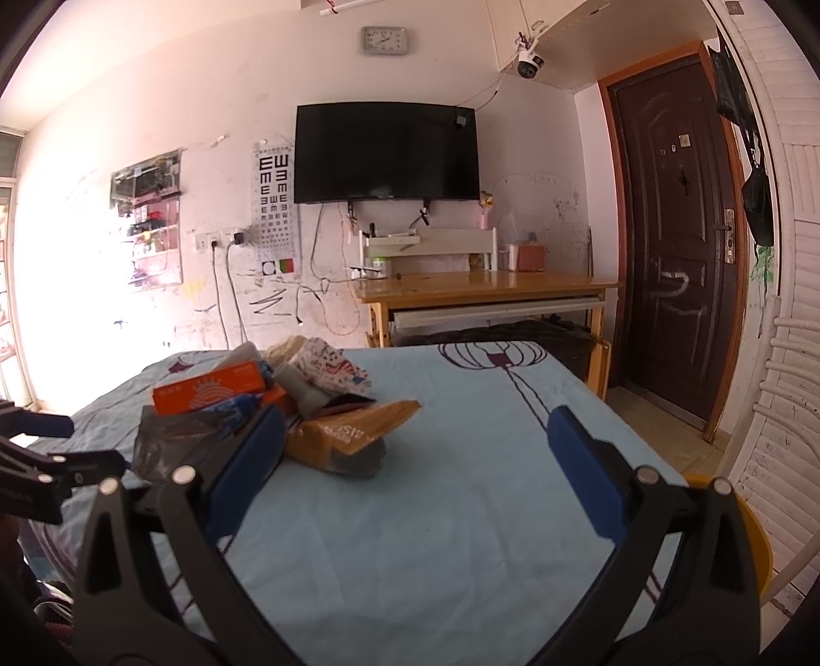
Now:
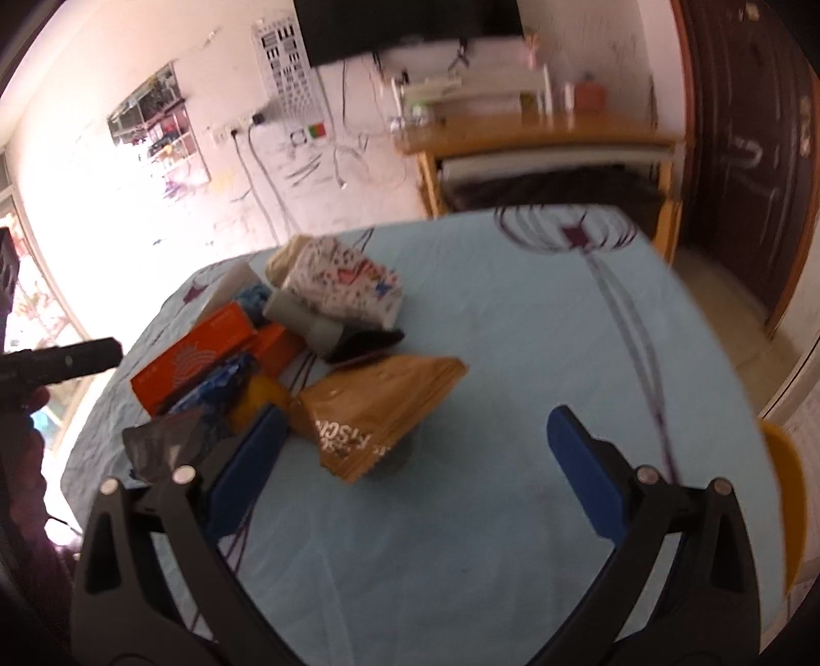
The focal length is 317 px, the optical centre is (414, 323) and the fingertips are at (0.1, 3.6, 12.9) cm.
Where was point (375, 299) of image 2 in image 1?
[353, 384]
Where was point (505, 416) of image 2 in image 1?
[445, 450]
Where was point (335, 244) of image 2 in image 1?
[325, 345]
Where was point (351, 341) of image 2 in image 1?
[339, 399]
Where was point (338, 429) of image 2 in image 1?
[342, 427]
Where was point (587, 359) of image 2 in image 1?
[503, 423]
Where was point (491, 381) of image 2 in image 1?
[433, 434]
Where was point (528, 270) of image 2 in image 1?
[461, 379]
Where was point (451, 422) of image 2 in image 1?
[406, 453]
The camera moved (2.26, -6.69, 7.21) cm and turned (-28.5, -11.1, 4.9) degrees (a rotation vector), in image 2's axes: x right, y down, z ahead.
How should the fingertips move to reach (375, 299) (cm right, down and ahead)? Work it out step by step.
Same point in image 1: (353, 384)
Lens distortion: small
With the camera's turn undone = (353, 384) rotated by (28.5, 11.1, -4.9) degrees = (414, 225)
Shift in y = 225 - 299 = -74 px
Pixels from centre = 225 - 323 = -98 px
Depth = (focal length * move down - pixels from centre * move ahead) / shift = (317 * (-6.69) - (-98) * 7.21) / (-74) = (-2120.73 - (-706.58)) / (-74) = -1414.15 / (-74) = 19.1 cm
Right of the camera = (x - centre x) * depth / focal length = (375 - 414) * 19.1 / 317 = -2.3 cm
Down from the camera = (y - centre y) * depth / focal length = (299 - 323) * 19.1 / 317 = -1.4 cm
Offset = (right, down, depth) - fingertips = (-2.3, -1.4, 19.1) - (0.1, 3.6, 12.9) = (-2.4, -5.0, 6.2) cm
Would the fingertips close on that exact spot? no
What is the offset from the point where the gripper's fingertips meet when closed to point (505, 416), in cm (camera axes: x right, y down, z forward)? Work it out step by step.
Same point in image 1: (445, 450)
Lens distortion: small
With the camera's turn undone = (445, 450) rotated by (28.5, 11.1, -4.9) degrees = (510, 282)
Shift in y = 282 - 416 = -134 px
Pixels from centre = 282 - 323 = -41 px
Depth = (focal length * move down - pixels from centre * move ahead) / shift = (317 * (-6.69) - (-41) * 7.21) / (-134) = (-2120.73 - (-295.61)) / (-134) = -1825.12 / (-134) = 13.6 cm
Right of the camera: about 4.1 cm
Down from the camera: about 4.3 cm
Offset = (right, down, depth) - fingertips = (4.1, 4.3, 13.6) - (0.1, 3.6, 12.9) = (4.0, 0.7, 0.7) cm
Would the fingertips close on that exact spot? maybe
